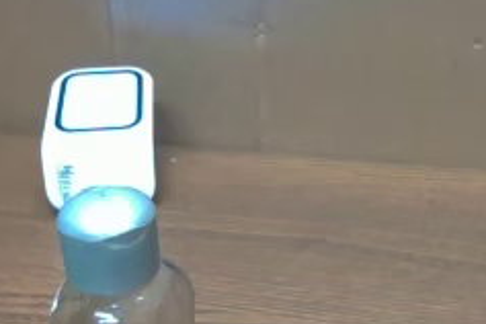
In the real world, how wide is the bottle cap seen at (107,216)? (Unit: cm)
3.0
